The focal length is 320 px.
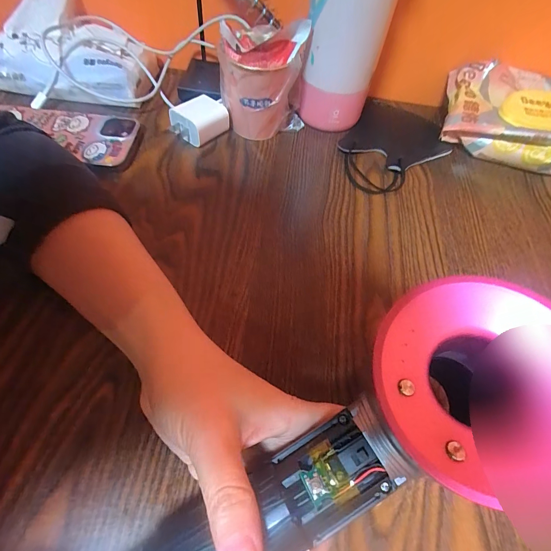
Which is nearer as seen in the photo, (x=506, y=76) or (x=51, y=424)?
(x=51, y=424)

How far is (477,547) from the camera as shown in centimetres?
16.9

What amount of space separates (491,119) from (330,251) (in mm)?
214

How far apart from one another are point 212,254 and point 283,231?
6.1cm

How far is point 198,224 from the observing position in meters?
0.27

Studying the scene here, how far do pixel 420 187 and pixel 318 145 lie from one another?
0.11 meters

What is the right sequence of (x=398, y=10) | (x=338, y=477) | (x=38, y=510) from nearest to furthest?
1. (x=338, y=477)
2. (x=38, y=510)
3. (x=398, y=10)

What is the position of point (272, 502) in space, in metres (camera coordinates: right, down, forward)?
(-0.001, 0.088, 0.124)

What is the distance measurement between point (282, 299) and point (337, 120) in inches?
8.10

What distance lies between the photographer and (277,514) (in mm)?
122

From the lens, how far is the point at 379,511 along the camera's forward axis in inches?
6.86

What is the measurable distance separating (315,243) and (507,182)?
0.22 m

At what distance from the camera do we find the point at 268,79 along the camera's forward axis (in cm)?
27.4

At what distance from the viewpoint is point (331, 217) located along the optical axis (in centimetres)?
28.1

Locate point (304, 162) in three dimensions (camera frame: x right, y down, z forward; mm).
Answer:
(28, -110, 311)

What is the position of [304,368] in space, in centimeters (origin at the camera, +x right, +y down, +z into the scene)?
(1.9, 6.2, 21.3)

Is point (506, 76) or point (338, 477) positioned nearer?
point (338, 477)

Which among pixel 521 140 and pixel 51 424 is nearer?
pixel 51 424

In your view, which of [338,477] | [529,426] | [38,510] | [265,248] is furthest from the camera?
[265,248]

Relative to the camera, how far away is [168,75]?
16.46 inches

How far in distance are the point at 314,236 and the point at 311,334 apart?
8.6 cm

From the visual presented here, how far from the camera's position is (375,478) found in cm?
12.7
